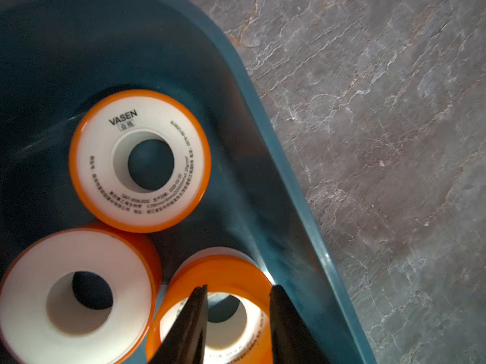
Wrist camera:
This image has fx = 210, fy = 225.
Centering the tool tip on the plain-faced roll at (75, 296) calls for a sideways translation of 9.7 cm left.
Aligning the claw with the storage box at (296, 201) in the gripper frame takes 2.3 cm right and 4.5 cm up.
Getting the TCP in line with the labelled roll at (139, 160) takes 6.1 cm left and 4.1 cm up.
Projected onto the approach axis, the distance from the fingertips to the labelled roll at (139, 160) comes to 5.7 cm.
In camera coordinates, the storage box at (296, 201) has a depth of 8.1 cm.
